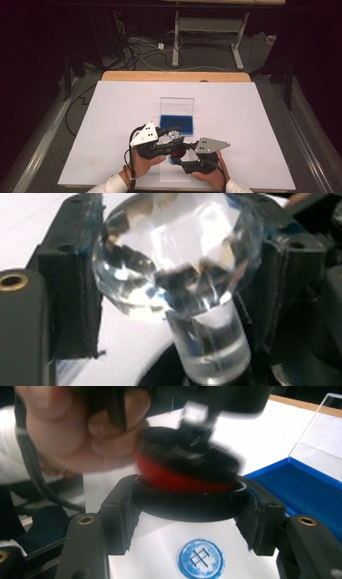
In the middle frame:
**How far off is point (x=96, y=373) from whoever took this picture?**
25.0cm

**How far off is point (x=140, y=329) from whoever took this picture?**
28.4cm

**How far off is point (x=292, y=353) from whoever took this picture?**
9.2cm

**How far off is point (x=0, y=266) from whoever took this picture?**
32.2cm

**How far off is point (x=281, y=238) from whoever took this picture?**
8.3cm

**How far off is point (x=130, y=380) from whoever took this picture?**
24.8cm

